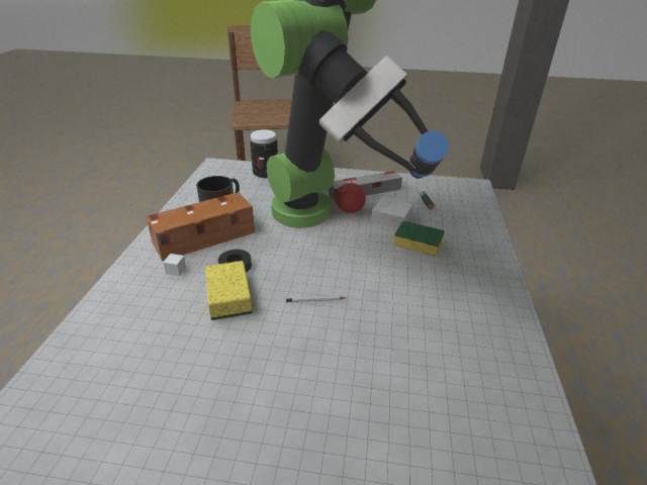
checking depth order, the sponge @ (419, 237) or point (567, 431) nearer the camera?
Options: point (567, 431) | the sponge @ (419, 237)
point (567, 431)
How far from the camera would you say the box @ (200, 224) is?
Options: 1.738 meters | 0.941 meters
0.941 meters
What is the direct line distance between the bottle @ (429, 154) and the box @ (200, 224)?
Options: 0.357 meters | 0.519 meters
0.519 meters
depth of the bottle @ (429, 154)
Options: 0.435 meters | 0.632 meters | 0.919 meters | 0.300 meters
0.632 meters
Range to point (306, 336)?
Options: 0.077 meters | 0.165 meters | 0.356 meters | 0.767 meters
0.767 meters
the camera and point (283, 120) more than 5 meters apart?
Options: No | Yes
No
